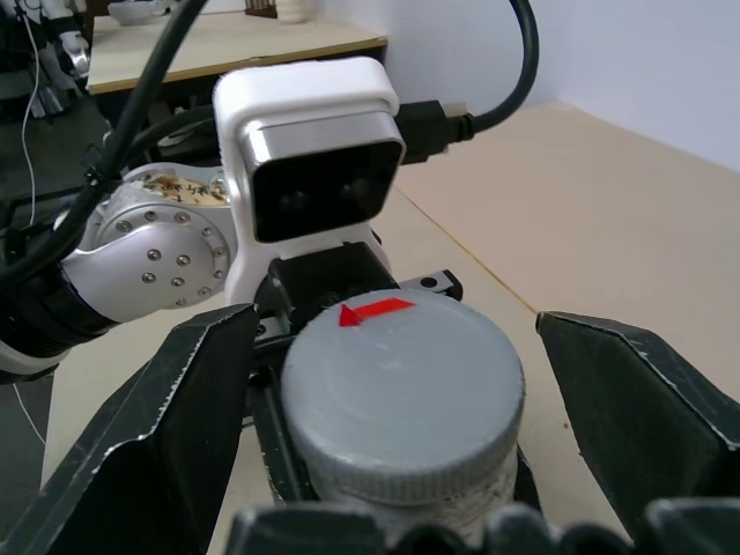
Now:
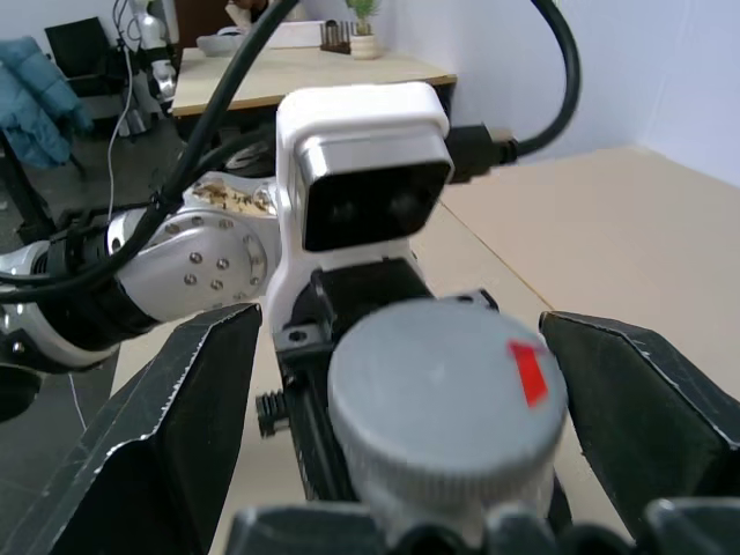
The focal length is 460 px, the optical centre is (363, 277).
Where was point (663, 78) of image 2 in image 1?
[583, 35]
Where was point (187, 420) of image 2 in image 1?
on the gripper
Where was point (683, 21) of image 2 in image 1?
out of view
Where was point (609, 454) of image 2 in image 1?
on the gripper
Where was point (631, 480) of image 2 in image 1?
on the gripper
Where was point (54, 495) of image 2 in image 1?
on the gripper
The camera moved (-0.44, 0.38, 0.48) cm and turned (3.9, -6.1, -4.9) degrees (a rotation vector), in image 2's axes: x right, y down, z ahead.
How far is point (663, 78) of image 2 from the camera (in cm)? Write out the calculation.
In image 1: (583, 35)
Lens distortion: small
Without the rotation = (583, 35) rotated by (-3.9, 6.1, 4.9) degrees = (658, 82)
Disparity in x = 658 - 663 = -5 px, too small to triangulate
Estimated depth ≈ 69.9 cm
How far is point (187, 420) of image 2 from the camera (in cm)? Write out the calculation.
In image 1: it moves with the camera, so can't triangulate
Estimated depth ≈ 6.4 cm
